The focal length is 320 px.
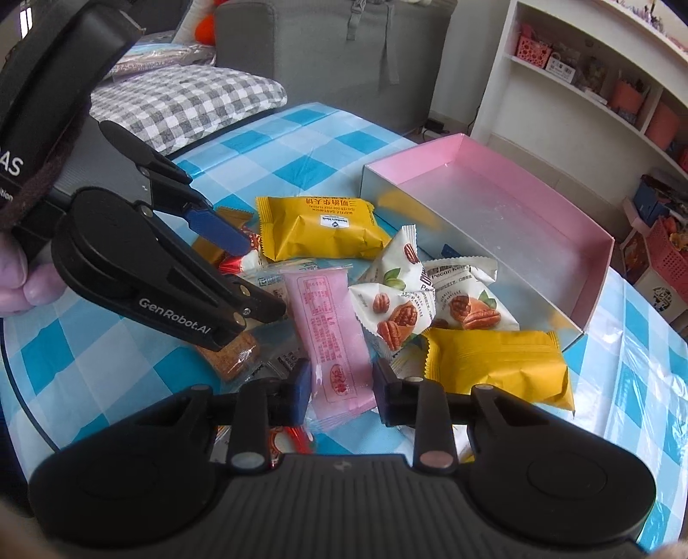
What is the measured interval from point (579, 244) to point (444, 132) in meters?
0.978

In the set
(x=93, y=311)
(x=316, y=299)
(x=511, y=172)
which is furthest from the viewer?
(x=511, y=172)

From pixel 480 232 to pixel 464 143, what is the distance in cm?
15.9

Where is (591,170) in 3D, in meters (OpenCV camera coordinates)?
(0.972, -0.471, 0.886)

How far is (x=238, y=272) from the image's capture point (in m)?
0.226

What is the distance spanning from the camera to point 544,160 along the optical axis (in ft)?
3.274

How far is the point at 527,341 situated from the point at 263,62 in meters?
0.566

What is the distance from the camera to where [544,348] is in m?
0.177

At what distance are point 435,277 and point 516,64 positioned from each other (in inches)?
44.62

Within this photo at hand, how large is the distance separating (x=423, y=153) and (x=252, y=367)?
0.309 metres

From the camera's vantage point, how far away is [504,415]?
0.250 feet

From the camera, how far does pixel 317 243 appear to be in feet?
0.851

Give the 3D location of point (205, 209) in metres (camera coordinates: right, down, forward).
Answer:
(-0.086, -0.053, 0.186)

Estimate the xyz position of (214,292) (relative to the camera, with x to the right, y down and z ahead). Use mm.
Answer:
(-53, 0, 127)

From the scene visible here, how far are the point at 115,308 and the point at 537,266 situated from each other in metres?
0.359

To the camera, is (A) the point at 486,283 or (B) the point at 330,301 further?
(A) the point at 486,283

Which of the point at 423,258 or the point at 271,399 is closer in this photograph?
the point at 271,399

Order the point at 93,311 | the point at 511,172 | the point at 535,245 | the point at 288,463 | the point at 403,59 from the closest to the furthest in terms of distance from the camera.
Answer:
the point at 288,463 → the point at 93,311 → the point at 535,245 → the point at 511,172 → the point at 403,59

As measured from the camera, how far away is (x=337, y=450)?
186mm

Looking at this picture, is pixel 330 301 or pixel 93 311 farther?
pixel 93 311

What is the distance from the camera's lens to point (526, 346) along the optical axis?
0.579ft

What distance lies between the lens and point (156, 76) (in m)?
0.413

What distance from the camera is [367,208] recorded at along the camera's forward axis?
27.5 centimetres
